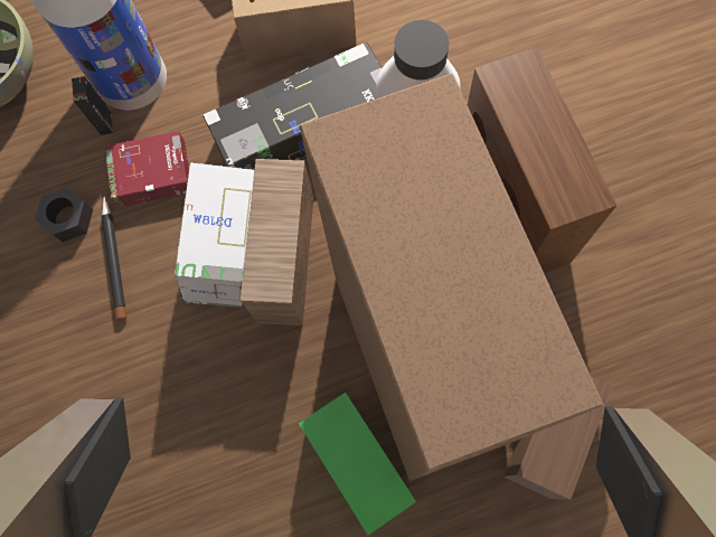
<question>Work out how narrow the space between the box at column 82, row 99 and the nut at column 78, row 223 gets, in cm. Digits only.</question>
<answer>5.1</answer>
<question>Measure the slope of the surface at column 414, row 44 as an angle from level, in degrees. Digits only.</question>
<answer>0</answer>
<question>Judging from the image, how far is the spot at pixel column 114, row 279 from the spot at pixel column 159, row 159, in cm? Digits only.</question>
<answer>9.2</answer>
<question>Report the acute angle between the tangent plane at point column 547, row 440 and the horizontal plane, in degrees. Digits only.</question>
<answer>0</answer>
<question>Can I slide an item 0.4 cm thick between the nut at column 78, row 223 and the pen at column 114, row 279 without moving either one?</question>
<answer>Yes</answer>
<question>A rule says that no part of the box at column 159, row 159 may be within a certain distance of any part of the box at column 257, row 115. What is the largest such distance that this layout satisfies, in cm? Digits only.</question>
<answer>2.2</answer>
